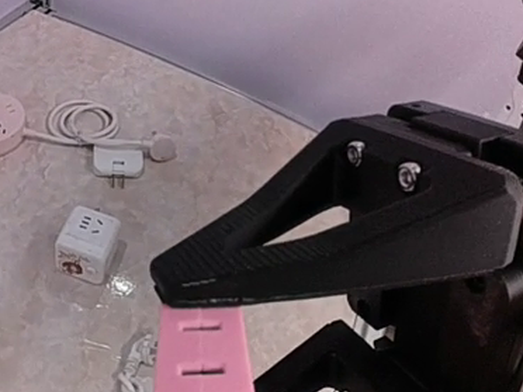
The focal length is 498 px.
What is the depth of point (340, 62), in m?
0.76
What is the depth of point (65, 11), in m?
0.90
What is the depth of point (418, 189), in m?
0.11
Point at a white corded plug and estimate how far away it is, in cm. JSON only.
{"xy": [162, 147], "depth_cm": 68.5}
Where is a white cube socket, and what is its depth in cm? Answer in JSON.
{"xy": [89, 245], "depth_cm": 50.7}
